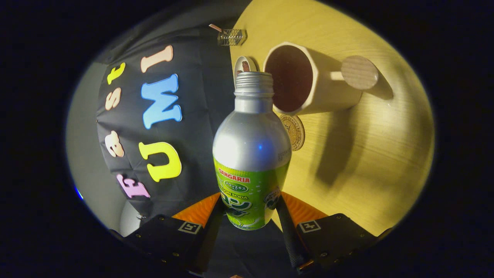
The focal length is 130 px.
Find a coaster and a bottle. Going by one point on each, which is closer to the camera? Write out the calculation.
Coaster: at (292, 122), depth ≈ 24.7 cm
Bottle: at (251, 143), depth ≈ 7.7 cm
Comparison: 7.7 < 24.7
Closer: bottle
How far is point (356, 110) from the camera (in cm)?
11.5
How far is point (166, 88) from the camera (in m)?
0.575
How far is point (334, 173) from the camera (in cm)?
17.7
